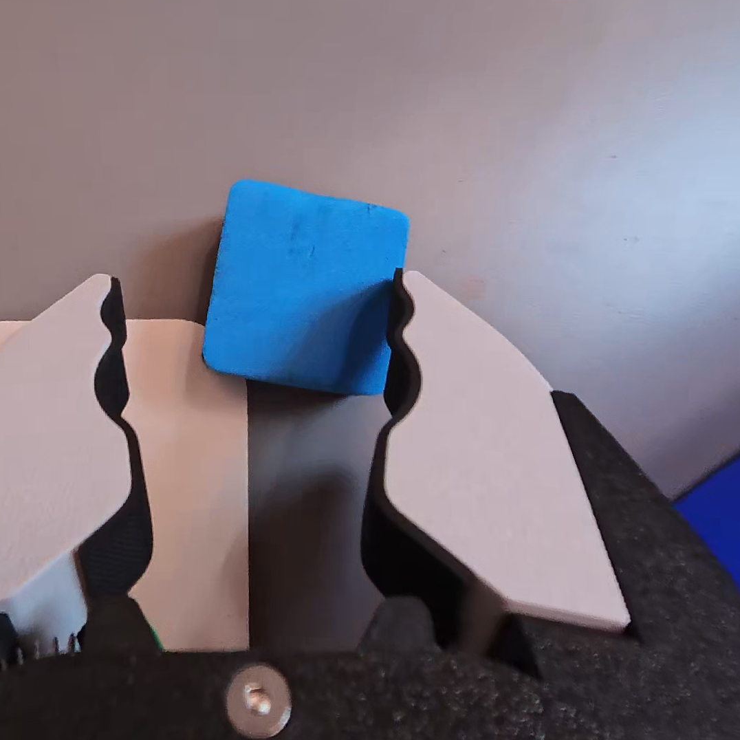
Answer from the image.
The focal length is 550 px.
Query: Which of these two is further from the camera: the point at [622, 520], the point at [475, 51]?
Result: The point at [475, 51]
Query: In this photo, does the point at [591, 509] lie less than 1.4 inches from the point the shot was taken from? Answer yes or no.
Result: No
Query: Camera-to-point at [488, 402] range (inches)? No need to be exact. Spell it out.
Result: Four inches
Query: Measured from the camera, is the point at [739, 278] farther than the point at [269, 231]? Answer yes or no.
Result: Yes
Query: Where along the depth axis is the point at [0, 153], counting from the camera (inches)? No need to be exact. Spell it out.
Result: Six inches
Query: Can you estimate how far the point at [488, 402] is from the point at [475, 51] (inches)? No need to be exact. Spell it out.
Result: Five inches
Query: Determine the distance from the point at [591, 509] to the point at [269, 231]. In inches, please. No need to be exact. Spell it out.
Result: Four inches
